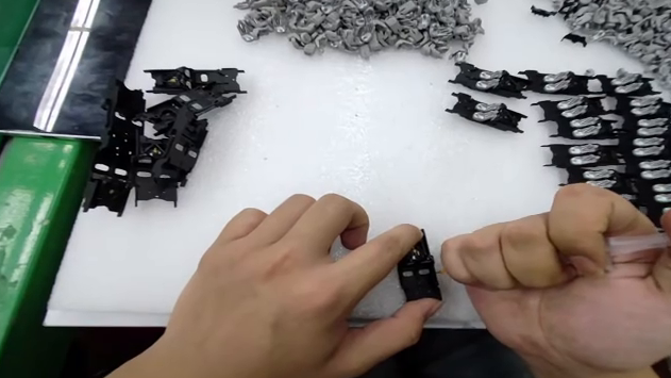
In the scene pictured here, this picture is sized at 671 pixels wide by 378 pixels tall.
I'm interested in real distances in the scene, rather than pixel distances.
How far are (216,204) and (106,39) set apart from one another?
17.9 cm

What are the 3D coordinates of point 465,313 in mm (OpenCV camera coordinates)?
(80, 102, 194)

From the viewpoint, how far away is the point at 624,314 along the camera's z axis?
0.120 meters

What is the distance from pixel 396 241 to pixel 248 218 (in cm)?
8.1

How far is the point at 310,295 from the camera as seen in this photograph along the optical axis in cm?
14.0

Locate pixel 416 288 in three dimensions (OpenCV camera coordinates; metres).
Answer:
(0.049, 0.080, 0.194)

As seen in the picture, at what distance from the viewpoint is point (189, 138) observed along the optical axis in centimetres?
21.7

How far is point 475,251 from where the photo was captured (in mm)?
153

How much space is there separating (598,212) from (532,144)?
0.447 ft

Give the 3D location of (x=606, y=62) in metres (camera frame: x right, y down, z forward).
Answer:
(0.225, -0.138, 0.274)

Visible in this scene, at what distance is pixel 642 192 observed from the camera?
0.226 m

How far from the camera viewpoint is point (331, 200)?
17.4cm

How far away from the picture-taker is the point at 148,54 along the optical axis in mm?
255

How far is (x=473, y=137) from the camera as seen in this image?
9.63 inches

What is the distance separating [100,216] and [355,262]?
0.156 metres

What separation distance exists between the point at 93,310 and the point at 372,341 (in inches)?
6.44

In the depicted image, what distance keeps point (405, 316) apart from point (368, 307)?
1.15 inches

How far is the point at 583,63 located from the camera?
0.894 ft
